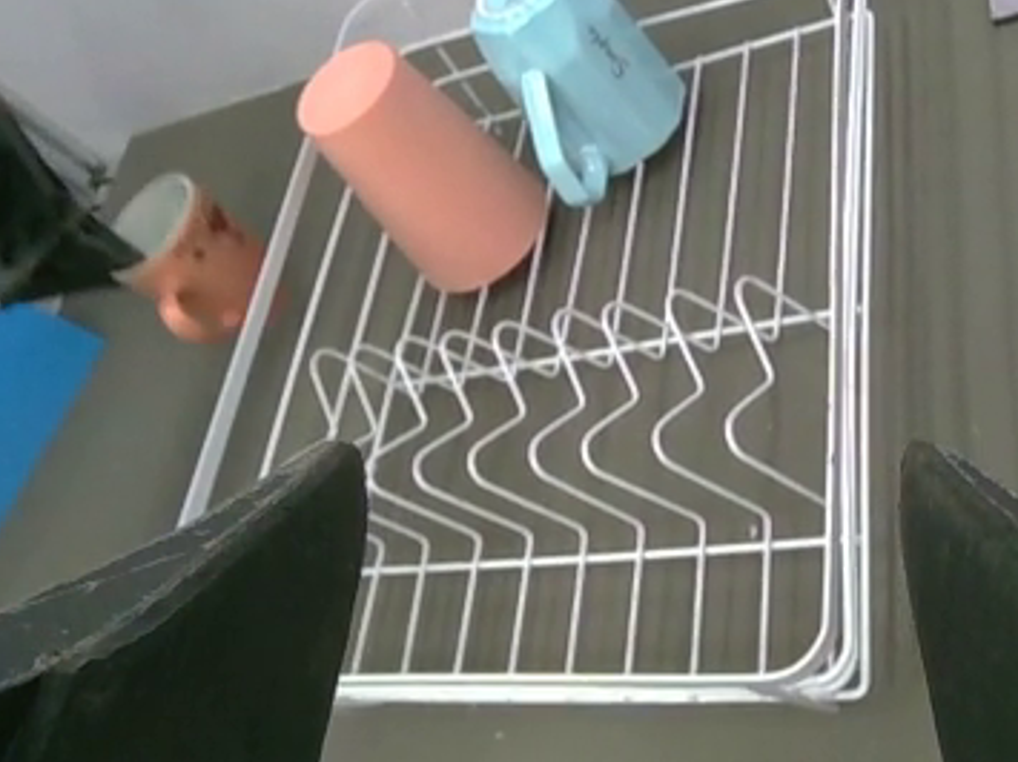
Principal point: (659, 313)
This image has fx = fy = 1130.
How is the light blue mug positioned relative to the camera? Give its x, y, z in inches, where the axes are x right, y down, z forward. (-1.3, -4.5, 23.1)
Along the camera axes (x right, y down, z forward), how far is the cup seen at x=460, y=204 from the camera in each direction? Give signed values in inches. (-4.2, -2.3, 23.4)
